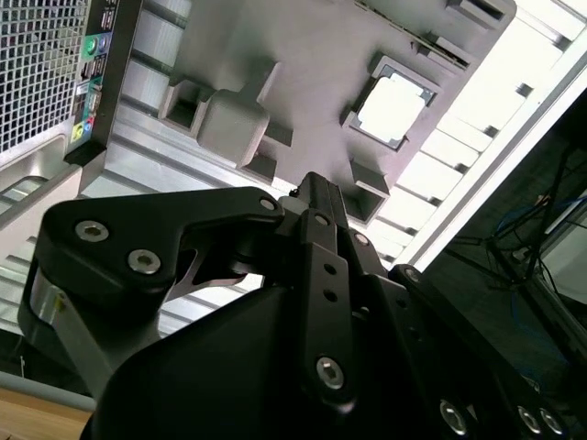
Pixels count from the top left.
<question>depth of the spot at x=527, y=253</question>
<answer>133.2cm</answer>
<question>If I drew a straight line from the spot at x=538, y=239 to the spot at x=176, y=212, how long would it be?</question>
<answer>125.2cm</answer>
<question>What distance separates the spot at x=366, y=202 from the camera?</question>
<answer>33.0cm</answer>
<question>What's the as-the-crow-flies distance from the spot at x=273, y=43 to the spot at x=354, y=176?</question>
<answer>12.3cm</answer>
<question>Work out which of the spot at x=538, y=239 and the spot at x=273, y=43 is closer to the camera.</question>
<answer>the spot at x=273, y=43</answer>
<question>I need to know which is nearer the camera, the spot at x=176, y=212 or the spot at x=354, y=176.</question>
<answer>the spot at x=176, y=212</answer>
